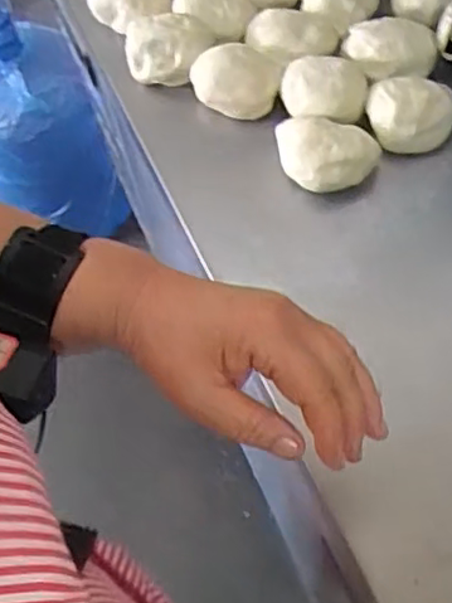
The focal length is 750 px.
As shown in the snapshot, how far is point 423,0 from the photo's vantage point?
672mm

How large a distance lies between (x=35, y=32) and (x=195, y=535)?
2.912 feet

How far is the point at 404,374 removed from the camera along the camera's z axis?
56.4 centimetres

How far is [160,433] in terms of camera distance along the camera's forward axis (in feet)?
4.429

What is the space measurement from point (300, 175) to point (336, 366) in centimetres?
27.8

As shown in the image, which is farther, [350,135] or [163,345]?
[350,135]

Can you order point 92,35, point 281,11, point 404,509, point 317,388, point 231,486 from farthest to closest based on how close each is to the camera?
point 231,486 → point 92,35 → point 281,11 → point 404,509 → point 317,388

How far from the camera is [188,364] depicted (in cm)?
35.0

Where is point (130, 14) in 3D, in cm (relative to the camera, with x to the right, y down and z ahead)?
(-8.5, -25.7, 66.7)

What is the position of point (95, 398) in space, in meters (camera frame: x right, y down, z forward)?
(-0.231, 0.172, 1.362)

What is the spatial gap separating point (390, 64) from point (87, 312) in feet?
1.343

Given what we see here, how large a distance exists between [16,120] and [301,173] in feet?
2.489

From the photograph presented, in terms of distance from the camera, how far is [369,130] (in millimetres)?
637

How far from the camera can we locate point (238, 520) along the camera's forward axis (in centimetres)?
129.6

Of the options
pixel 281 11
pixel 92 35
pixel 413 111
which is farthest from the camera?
pixel 92 35

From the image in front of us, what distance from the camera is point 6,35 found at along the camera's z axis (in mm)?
1238

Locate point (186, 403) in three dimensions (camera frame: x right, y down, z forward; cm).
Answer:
(-1.8, 4.8, 35.8)

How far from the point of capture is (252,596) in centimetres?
125.6

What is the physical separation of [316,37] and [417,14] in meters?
0.097

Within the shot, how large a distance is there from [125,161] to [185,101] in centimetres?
39.4

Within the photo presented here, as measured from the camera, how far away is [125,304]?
36.5 centimetres

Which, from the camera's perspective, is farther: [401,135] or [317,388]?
[401,135]

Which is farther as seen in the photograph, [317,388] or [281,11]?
[281,11]
